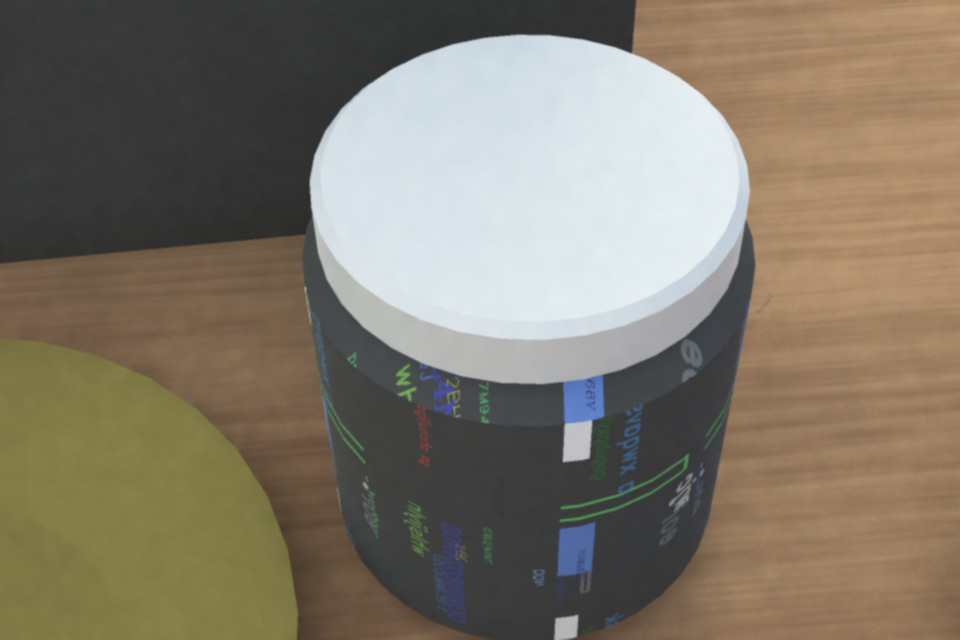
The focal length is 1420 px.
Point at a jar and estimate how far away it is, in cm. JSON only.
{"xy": [527, 328], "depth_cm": 22.0}
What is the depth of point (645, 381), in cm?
23.5
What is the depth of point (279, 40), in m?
0.32
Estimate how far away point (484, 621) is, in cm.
28.2
